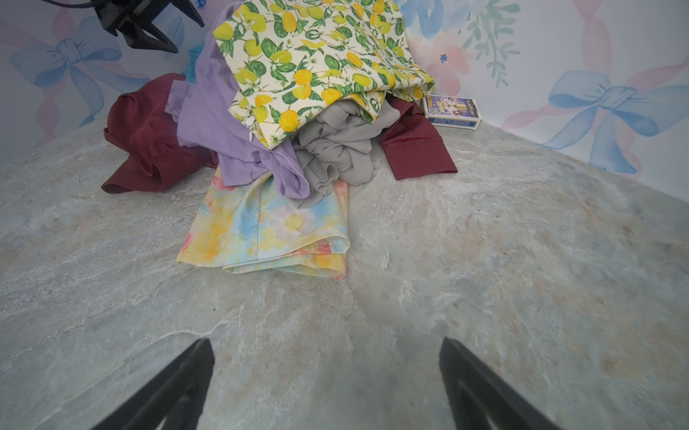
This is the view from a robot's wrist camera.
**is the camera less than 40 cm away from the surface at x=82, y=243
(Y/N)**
Y

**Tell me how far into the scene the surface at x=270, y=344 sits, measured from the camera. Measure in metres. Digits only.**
0.223

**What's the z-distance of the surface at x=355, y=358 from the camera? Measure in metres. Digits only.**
0.218

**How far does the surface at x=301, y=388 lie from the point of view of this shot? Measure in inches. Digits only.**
8.0

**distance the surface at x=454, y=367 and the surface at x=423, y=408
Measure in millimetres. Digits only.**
154

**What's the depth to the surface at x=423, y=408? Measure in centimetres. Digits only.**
19.8

